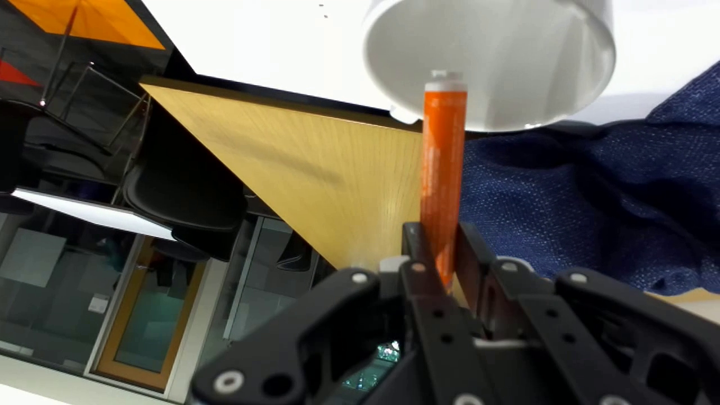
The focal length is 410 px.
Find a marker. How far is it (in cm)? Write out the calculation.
Location: (445, 151)
Endpoints: (421, 182), (461, 184)
Size in pixels = sqrt((461 - 421)^2 + (184 - 182)^2) = 40 px
True size ≈ 1.5 cm
Distance = focal length * true size / size in pixels = 410 * 1.5 / 40 = 15.4 cm
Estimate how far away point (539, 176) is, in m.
0.32
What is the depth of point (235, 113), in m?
0.47
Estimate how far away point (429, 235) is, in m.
0.16
